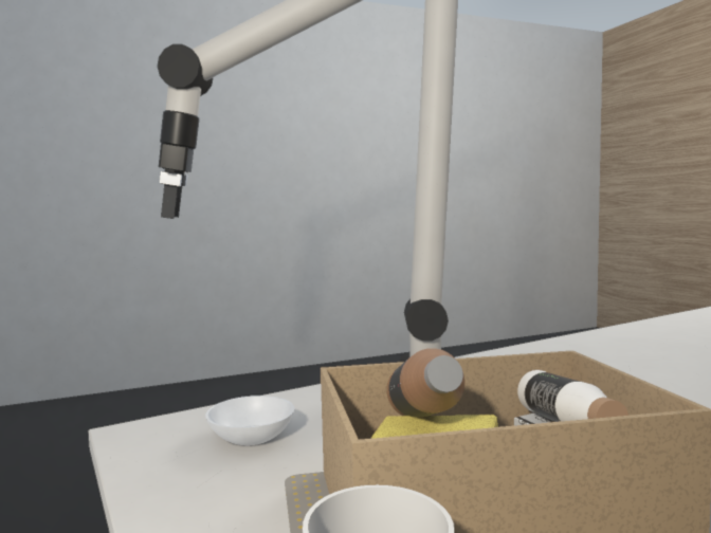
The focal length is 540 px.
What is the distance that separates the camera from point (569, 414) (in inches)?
19.53

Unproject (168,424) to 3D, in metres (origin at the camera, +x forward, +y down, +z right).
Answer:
(0.749, 0.222, -0.262)

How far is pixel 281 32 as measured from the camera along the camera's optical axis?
0.881 metres

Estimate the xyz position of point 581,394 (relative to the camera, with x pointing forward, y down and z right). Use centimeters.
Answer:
(49.4, 11.6, 20.4)

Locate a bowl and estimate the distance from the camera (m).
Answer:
[250, 416], 0.741 m

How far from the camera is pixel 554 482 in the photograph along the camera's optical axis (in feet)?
1.406

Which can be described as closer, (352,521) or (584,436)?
(352,521)

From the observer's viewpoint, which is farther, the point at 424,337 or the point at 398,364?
the point at 424,337

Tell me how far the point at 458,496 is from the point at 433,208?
0.549 m

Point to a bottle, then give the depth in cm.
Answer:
(425, 384), 46.4 cm

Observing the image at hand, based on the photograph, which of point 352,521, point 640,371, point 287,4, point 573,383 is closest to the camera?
point 352,521

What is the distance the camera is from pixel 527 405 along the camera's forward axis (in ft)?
1.890

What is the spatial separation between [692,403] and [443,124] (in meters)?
0.558

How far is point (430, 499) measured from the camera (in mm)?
350

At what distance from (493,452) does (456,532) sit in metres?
0.068

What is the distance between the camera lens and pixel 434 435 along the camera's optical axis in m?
0.408

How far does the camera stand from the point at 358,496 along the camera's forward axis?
1.200 ft

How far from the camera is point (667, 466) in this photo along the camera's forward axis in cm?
44.6

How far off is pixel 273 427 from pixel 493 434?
0.327 metres
